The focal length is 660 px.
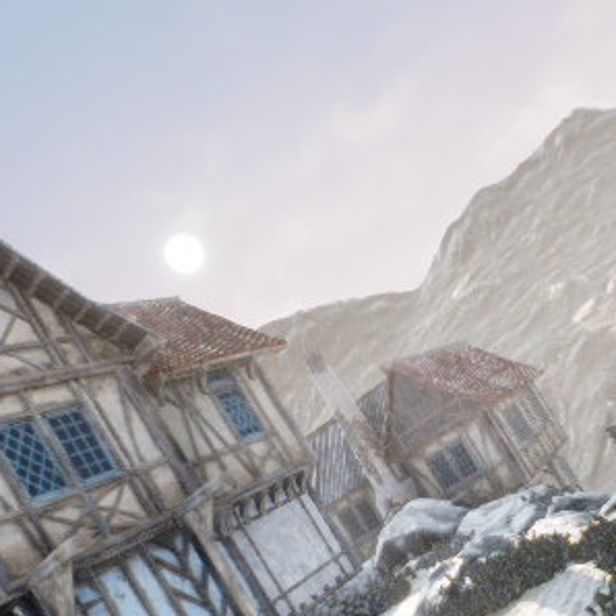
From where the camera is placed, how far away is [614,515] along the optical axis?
9639 millimetres

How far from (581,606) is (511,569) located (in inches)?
99.7

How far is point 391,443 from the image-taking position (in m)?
23.6

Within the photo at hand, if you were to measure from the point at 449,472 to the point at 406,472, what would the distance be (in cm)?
173

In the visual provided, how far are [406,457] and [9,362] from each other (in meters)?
15.0

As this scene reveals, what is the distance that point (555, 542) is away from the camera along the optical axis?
32.4ft

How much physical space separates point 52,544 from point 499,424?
15558 millimetres

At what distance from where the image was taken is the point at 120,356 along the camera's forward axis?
1312 cm

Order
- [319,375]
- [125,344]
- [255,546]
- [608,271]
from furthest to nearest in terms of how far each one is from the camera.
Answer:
1. [608,271]
2. [319,375]
3. [255,546]
4. [125,344]

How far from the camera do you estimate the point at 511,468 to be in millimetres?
21187

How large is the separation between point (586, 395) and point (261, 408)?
43883 mm

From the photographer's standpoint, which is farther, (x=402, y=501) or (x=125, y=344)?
(x=402, y=501)

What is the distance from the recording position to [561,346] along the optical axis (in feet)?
216

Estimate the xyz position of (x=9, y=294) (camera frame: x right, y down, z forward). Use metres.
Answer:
(-4.92, -0.05, 12.49)

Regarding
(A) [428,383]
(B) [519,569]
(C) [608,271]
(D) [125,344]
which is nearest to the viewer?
(B) [519,569]

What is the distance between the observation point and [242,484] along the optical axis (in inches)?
569

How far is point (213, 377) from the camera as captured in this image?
15.9 m

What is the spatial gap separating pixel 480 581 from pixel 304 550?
19.4ft

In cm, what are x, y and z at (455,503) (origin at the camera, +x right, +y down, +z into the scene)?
(482, 639, 2048)

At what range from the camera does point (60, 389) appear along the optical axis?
11.9 metres

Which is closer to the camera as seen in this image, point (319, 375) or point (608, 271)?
point (319, 375)

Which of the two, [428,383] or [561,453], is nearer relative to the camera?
[428,383]

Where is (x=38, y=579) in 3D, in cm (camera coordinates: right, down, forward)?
(-367, 379, 927)
